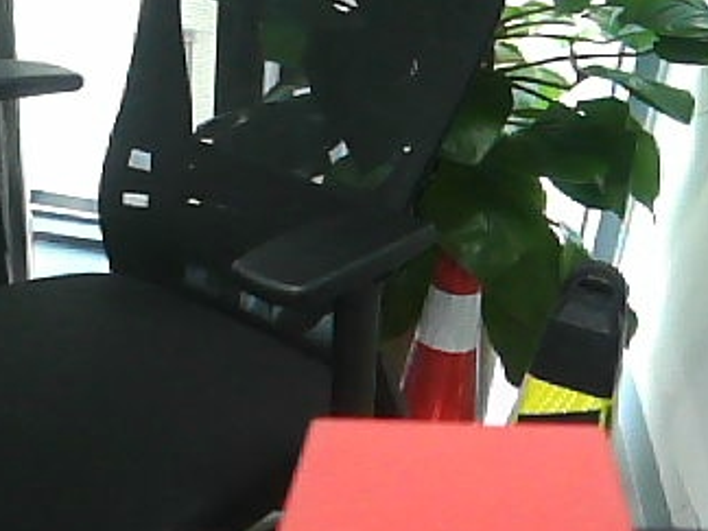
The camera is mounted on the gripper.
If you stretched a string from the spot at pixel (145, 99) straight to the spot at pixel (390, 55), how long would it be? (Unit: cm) Approx. 35.9 centimetres
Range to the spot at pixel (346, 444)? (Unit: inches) Approx. 3.8 inches
